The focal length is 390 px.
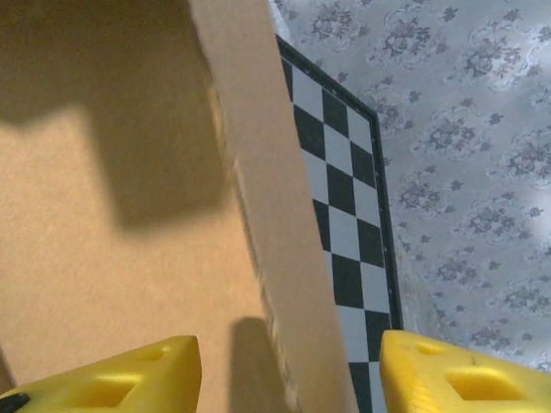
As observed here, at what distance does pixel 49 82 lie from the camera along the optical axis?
0.11m

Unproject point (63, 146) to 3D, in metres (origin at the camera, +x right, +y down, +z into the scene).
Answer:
(-0.060, -0.017, 0.110)

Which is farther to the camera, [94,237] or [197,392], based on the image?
[94,237]

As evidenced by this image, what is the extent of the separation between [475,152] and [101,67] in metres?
0.42

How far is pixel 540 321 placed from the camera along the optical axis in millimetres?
477

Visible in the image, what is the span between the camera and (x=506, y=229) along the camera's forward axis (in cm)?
44.4

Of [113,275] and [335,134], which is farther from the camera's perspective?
[335,134]

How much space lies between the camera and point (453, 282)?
51.1 cm

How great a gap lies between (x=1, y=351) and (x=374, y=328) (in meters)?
0.26

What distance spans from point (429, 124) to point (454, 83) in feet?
0.17

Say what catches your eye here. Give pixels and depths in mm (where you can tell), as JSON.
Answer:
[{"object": "upright cardboard wall", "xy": [267, 215]}, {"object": "checkered board", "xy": [345, 215], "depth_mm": 329}]

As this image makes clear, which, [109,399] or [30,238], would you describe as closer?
[109,399]

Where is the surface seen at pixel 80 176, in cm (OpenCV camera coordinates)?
(-5.5, -0.8, 11.0)

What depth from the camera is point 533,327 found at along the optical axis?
48.5 centimetres

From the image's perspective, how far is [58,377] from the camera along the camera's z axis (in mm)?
72

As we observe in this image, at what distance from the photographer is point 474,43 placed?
1.230 feet

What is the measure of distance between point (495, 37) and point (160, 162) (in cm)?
38.8

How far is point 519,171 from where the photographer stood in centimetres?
40.9
